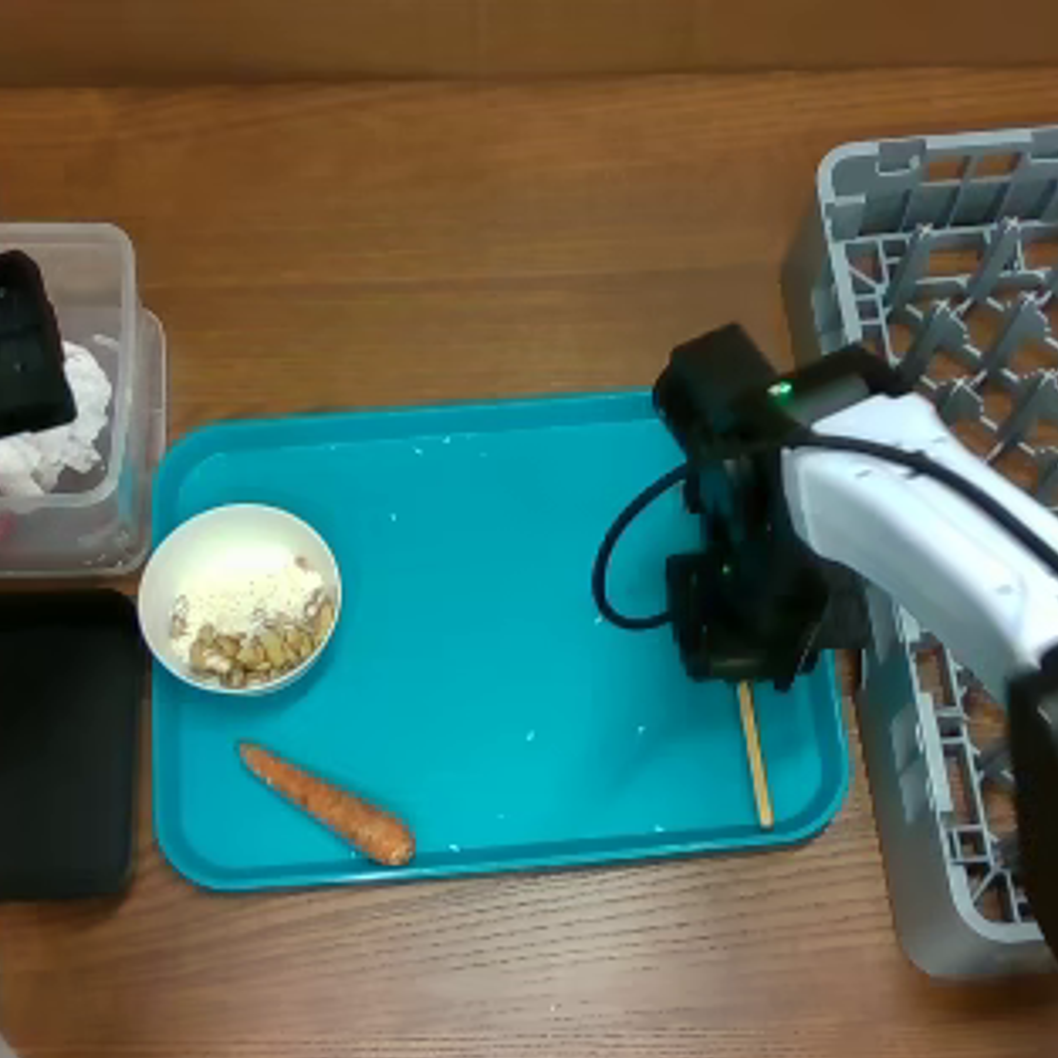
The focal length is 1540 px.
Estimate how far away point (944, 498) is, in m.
0.579
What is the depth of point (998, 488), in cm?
57.9
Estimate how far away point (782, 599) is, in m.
0.772
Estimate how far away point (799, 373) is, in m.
0.674
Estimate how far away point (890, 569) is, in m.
0.607
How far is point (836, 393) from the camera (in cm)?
65.3
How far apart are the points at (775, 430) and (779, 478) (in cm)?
2.2
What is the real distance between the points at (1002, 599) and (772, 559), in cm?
21.0
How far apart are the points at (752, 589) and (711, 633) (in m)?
0.053
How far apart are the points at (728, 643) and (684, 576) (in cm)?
4.6
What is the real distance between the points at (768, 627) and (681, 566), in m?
0.067
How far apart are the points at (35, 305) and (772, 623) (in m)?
0.387
